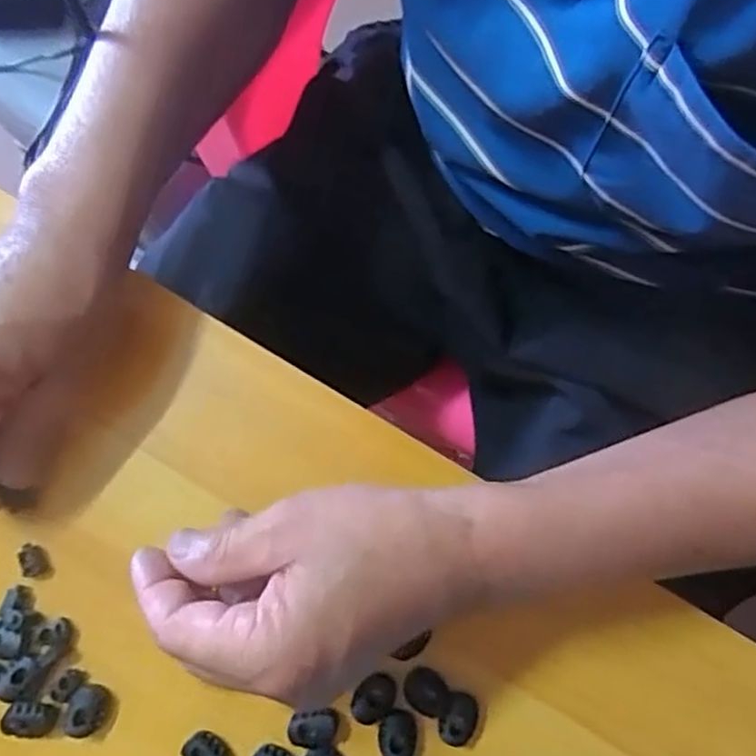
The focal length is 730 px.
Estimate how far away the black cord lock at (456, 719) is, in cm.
33.5
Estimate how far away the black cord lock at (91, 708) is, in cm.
33.7
